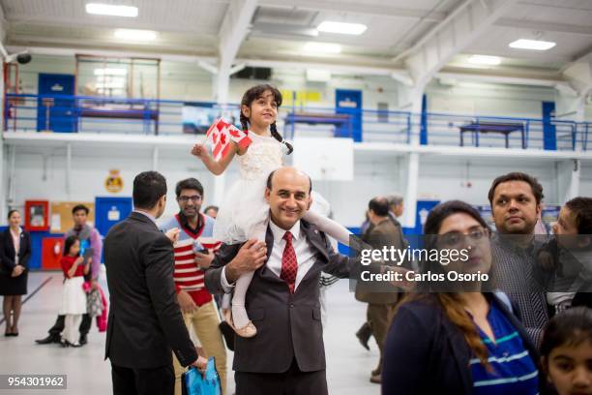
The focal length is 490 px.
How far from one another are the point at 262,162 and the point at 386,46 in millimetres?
15099

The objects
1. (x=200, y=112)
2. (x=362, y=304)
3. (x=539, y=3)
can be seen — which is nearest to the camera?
(x=362, y=304)

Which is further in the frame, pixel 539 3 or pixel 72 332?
pixel 539 3

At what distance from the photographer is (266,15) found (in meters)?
14.6

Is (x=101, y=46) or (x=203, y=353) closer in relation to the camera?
(x=203, y=353)

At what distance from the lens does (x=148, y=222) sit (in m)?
3.26

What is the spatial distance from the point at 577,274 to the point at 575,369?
2.51 ft

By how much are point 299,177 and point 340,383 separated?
390cm

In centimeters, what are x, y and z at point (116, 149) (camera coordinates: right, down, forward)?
(-613, -164, 1689)

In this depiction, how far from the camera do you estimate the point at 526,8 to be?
44.7 feet

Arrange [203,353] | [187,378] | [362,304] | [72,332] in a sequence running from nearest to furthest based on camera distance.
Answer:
[187,378] < [203,353] < [72,332] < [362,304]

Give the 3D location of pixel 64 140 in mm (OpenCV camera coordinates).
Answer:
(-6954, -1698, 14844)

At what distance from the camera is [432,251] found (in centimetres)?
182

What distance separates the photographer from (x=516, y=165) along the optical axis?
19.6 metres

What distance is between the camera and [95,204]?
16.7 meters

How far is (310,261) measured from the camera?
2.65 m

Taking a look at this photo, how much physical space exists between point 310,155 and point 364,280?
12150 millimetres

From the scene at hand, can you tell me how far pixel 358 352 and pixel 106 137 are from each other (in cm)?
1098

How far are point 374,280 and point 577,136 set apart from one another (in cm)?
1549

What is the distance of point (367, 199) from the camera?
61.4ft

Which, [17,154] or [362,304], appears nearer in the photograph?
[362,304]

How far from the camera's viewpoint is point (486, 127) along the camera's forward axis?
16.6 metres

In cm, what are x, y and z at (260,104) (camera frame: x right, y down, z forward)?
(-24, -63, 332)
